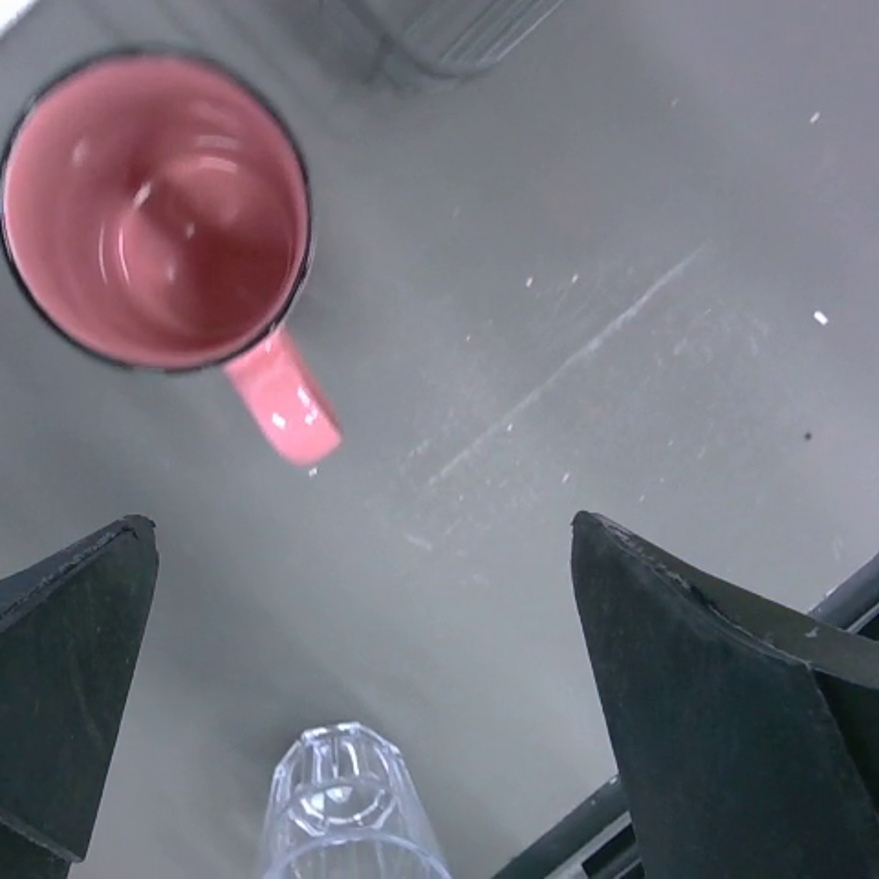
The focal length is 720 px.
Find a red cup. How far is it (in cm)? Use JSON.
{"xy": [156, 218], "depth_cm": 29.9}
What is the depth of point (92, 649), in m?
0.115
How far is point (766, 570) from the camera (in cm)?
35.7
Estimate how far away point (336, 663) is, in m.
0.348
